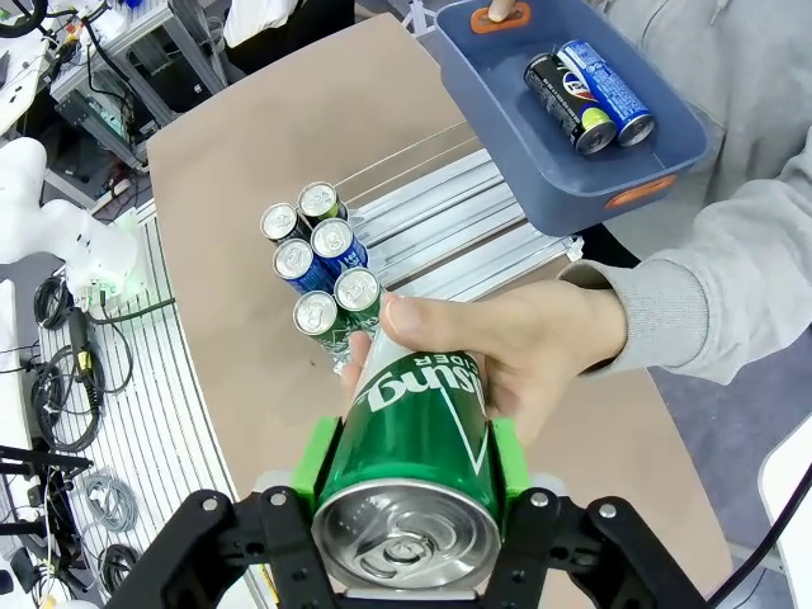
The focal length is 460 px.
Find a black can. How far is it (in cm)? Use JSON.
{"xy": [562, 91], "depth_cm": 40.8}
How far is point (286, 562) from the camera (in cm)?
8.1
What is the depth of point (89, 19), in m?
1.123
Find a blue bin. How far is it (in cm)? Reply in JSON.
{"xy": [567, 190], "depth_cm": 33.0}
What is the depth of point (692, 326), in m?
0.251
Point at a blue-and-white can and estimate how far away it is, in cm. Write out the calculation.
Pixel: (339, 250)
Edges: (321, 259), (355, 236)
Span in the image = √((355 − 321)² + (259 − 236)²) = 41 px
Physical span ≈ 4.7 cm
Depth = focal length × physical span ÷ span in the image = 460 × 4.7 ÷ 41 = 52.7 cm
